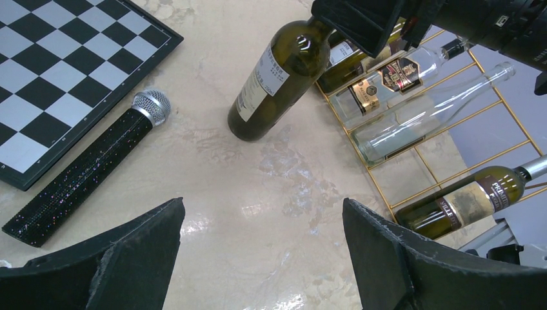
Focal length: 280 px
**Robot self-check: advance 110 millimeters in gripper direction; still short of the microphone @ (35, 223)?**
no

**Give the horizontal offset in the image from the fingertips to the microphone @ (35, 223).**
left: 23.8 centimeters

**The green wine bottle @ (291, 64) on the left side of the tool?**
no

